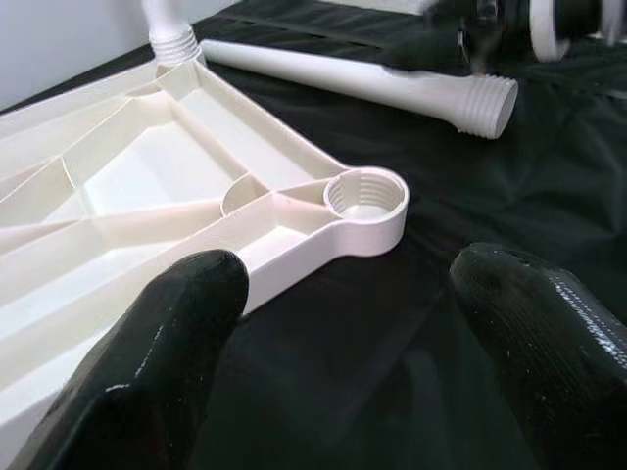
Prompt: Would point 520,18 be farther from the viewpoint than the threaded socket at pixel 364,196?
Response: No

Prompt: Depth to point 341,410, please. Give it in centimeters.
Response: 20.8 cm

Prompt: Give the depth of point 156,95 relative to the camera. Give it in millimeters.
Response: 431 mm

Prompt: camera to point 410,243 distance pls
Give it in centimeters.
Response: 27.2 cm

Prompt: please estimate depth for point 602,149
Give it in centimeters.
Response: 32.1 cm

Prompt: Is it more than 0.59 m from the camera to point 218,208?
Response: No

